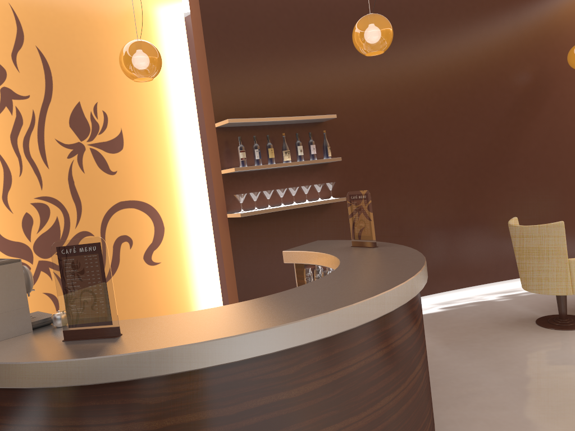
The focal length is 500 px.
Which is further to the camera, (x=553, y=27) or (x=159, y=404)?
(x=553, y=27)

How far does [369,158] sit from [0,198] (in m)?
3.66

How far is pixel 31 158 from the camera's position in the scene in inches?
169

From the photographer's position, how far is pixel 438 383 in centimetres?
374

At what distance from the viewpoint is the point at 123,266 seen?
190 inches

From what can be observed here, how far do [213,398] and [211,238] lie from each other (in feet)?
12.3

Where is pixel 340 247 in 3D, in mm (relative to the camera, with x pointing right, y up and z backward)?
(401, -244, -3760)

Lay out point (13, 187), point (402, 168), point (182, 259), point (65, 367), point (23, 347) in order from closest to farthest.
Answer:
1. point (65, 367)
2. point (23, 347)
3. point (13, 187)
4. point (182, 259)
5. point (402, 168)

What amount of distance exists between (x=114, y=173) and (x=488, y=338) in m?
3.83

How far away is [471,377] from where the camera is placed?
3.78 metres

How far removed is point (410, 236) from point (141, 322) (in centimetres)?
420

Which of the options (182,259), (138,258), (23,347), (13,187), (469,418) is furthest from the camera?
(182,259)

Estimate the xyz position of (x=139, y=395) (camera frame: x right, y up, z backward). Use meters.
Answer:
(-0.55, -0.67, -1.85)

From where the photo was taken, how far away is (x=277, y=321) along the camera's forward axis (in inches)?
76.8

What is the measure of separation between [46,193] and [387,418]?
3.50 meters

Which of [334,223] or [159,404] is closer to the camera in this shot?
[159,404]

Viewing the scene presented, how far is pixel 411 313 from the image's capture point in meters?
2.55

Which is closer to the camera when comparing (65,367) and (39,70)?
(65,367)

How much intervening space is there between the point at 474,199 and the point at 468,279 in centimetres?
97

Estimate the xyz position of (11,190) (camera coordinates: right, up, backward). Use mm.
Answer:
(-2315, 210, -4178)

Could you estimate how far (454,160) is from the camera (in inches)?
235

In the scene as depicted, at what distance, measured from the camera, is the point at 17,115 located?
4235 millimetres

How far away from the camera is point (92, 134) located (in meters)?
4.67
